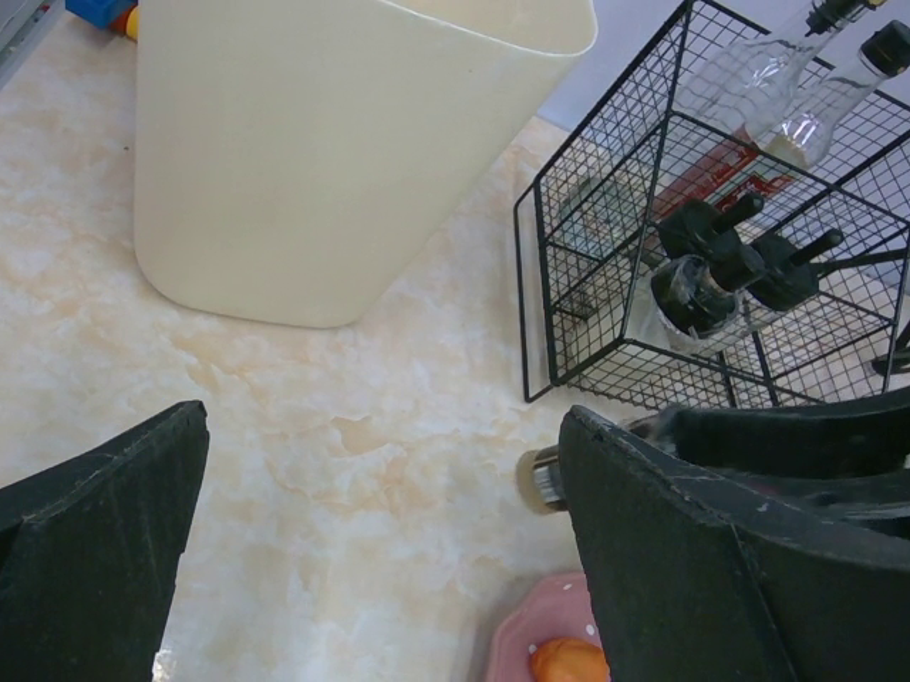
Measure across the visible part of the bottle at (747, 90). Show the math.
Actual size ≈ 6.5 cm
Edge pixels: (711, 60), (781, 118)
Size in pixels = √((781 - 711)² + (118 - 60)²) = 91 px
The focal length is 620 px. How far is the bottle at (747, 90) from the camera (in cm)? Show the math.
Depth = focal length × actual size / size in pixels = 620 × 6.5 / 91 = 44.3 cm
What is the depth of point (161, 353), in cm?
40.8
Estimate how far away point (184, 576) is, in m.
0.350
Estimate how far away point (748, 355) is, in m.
0.641
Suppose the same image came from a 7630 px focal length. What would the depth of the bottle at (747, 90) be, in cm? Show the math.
Depth = focal length × actual size / size in pixels = 7630 × 6.5 / 91 = 545.0 cm
